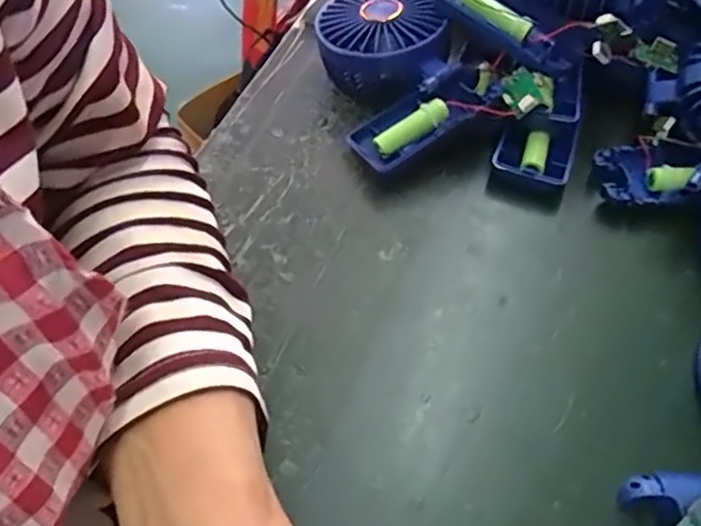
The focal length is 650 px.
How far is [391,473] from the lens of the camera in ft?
0.945

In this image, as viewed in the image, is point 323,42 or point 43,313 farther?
point 323,42

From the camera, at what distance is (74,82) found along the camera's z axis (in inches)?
9.91

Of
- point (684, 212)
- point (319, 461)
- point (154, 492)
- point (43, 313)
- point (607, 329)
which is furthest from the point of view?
point (684, 212)

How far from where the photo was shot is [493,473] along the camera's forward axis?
29.0cm

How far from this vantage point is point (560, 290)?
349mm

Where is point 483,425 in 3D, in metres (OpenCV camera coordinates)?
(0.062, 0.076, 0.305)

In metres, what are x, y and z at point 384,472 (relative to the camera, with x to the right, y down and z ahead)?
(0.015, 0.092, 0.289)

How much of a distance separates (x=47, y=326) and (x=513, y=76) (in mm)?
310

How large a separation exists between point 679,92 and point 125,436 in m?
0.357

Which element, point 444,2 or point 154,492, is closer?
point 154,492

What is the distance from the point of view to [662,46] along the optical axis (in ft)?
1.298

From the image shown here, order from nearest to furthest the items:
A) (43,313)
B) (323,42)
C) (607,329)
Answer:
(43,313), (607,329), (323,42)

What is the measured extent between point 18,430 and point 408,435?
0.170m

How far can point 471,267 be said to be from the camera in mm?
360

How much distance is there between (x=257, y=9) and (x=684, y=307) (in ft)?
3.175

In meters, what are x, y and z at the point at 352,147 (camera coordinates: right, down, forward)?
(0.001, -0.071, 0.399)

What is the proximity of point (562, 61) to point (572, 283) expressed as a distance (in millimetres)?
134

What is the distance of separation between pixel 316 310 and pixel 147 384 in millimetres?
125

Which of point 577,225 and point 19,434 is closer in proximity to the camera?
point 19,434

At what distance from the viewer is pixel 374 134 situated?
0.403m

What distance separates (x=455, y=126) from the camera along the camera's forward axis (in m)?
0.385

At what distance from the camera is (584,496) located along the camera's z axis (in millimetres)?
286
